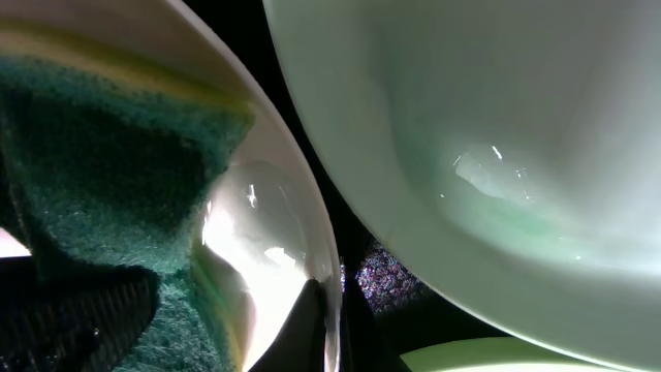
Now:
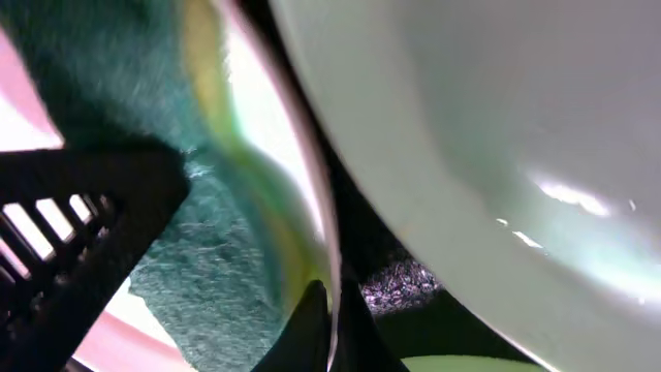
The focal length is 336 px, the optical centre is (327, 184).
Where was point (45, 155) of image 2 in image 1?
moved
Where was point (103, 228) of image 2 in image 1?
moved
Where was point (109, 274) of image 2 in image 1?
moved
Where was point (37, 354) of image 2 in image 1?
out of view
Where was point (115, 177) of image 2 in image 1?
moved
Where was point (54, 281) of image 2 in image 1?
moved
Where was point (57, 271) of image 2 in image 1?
moved
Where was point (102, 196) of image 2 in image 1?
moved
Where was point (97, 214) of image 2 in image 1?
moved
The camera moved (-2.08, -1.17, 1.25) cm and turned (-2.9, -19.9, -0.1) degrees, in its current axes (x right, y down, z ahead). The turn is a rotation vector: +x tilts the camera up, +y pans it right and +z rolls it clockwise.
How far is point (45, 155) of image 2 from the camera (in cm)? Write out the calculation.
Match in image 1: it moved, so can't triangulate
Depth by eye ≈ 6.5 cm
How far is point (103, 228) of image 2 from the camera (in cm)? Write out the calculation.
Match in image 1: it moved, so can't triangulate
Depth by eye ≈ 7.6 cm
